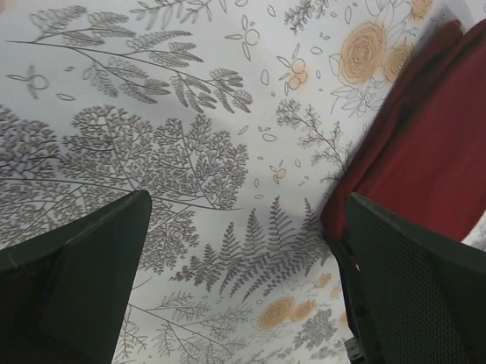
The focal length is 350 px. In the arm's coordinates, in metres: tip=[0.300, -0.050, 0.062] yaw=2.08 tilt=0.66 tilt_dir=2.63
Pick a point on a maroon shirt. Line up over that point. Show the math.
Maroon shirt: pixel (448, 145)
Where the gripper would land: (195, 149)
Error right in the picture ≈ 0.216 m
Error up in the picture ≈ -0.048 m
Picture right, in the arm's axes = (cos(yaw), sin(yaw)) = (cos(2.08), sin(2.08)) = (-0.487, 0.873)
Picture up, in the arm's axes = (-sin(yaw), cos(yaw)) = (-0.873, -0.487)
Move = error right × picture right + error up × picture up = 0.216 × (-0.487, 0.873) + (-0.048) × (-0.873, -0.487) = (-0.063, 0.212) m
New position = tip + move = (0.300, -0.050) + (-0.063, 0.212) = (0.237, 0.162) m
Length of the move = √((-0.063)² + 0.212²) = 0.221 m
Lined up before the move (within 0.02 m)? 0.221 ≥ 0.02, so no
